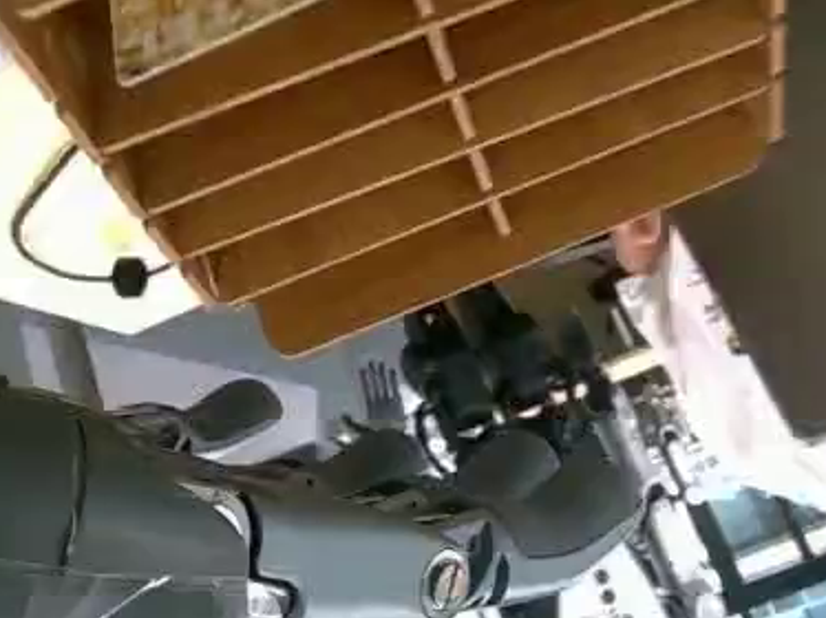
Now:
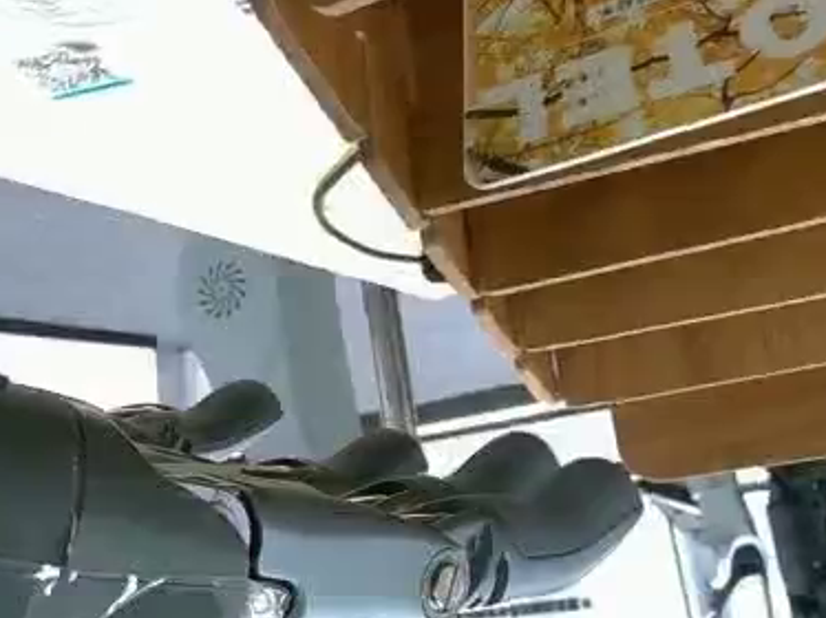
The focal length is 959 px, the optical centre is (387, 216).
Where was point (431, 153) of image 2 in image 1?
[101, 110]
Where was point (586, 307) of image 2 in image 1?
[221, 220]
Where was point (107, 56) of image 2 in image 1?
out of view
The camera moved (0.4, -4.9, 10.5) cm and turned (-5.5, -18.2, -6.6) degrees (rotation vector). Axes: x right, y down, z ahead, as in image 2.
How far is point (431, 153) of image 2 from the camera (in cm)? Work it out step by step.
Same point in image 1: (101, 110)
Lens distortion: small
With the camera's turn undone = (101, 110) rotated by (5.5, 18.2, 6.6) degrees = (430, 7)
Disparity in y = 7 − 153 = -146 px
Pixels from centre = 7 − 216 = -209 px
Depth = (focal length × move down − pixels from centre × move ahead) / disparity = (959 × (-4.9) − (-209) × 10.5) / (-146) = (-4699.1 − (-2194.5)) / (-146) = -2504.6 / (-146) = 17.2 cm
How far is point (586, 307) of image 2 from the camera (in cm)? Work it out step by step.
Same point in image 1: (221, 220)
Lens distortion: small
With the camera's turn undone = (221, 220) rotated by (5.5, 18.2, 6.6) degrees = (534, 126)
Disparity in y = 126 − 307 = -181 px
Pixels from centre = 126 − 216 = -90 px
Depth = (focal length × move down − pixels from centre × move ahead) / disparity = (959 × (-4.9) − (-90) × 10.5) / (-181) = (-4699.1 − (-945)) / (-181) = -3754.1 / (-181) = 20.7 cm
